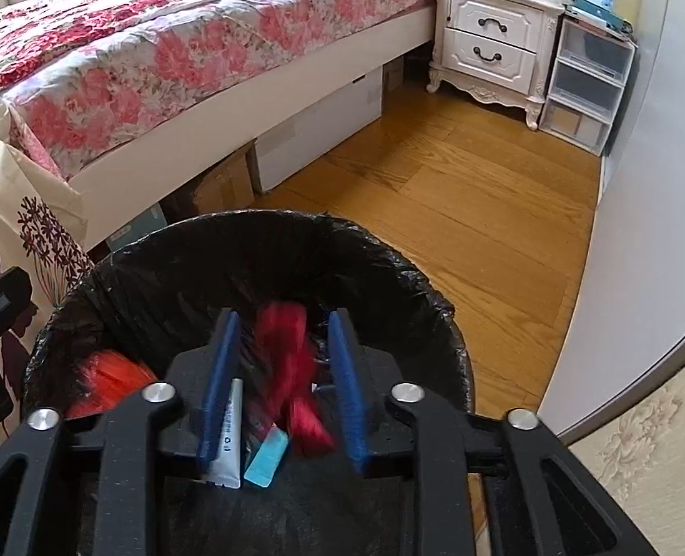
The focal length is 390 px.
Q: Where along the depth axis is the surface at (x=589, y=101), counting from the camera? [cm]
A: 123.4 centimeters.
Q: Which of these is closer to the viewer: the surface at (x=457, y=158) or the surface at (x=283, y=15)?
A: The surface at (x=283, y=15).
Q: Farther one, the surface at (x=481, y=161) or the surface at (x=174, y=341)?
A: The surface at (x=481, y=161).
Q: Distance from the surface at (x=174, y=341) to the surface at (x=589, y=101)? [cm]
A: 168.2 centimeters.
Q: How much extra distance from the camera does the surface at (x=586, y=247) have compared with the surface at (x=52, y=201)? [cm]
A: 67.5 centimeters.
Q: Judging from the image, how far is the surface at (x=481, y=161) from the surface at (x=457, y=158)? [cm]
A: 9.0 centimeters.
